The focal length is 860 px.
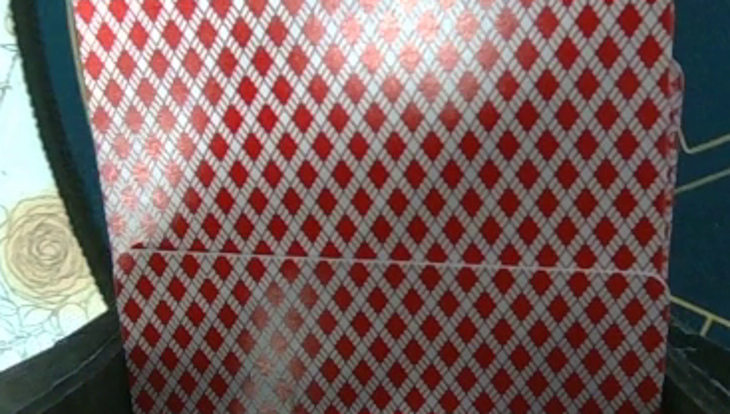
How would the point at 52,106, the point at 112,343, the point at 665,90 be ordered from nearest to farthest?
the point at 665,90, the point at 112,343, the point at 52,106

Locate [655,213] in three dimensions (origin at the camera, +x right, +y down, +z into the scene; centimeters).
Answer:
(3.1, 0.1, 9.0)

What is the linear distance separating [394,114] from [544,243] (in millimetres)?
21

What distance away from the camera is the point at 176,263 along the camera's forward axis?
101 mm

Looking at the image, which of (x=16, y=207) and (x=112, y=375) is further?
(x=16, y=207)

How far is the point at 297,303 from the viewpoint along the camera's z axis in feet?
0.324

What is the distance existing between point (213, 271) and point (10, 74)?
0.225 meters

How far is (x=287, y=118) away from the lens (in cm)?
9.4

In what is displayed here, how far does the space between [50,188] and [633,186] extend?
0.248 metres

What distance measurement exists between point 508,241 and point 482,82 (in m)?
0.018

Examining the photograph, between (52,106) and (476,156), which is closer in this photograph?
(476,156)

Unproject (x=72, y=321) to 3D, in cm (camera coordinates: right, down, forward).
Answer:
(-10.1, 4.0, 30.3)

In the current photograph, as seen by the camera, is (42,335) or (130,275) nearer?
(130,275)

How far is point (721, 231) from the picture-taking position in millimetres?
290

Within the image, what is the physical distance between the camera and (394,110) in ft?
0.299

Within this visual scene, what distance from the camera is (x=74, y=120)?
29.1 cm

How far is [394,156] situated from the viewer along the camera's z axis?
9.3cm

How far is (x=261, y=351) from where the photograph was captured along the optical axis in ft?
0.331

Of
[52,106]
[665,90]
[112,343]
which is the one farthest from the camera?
[52,106]

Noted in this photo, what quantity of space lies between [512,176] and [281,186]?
0.083 feet

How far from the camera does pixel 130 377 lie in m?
0.107

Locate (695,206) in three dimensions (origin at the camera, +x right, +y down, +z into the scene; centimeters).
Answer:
(11.3, 0.0, 28.9)

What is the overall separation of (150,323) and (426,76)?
44 mm
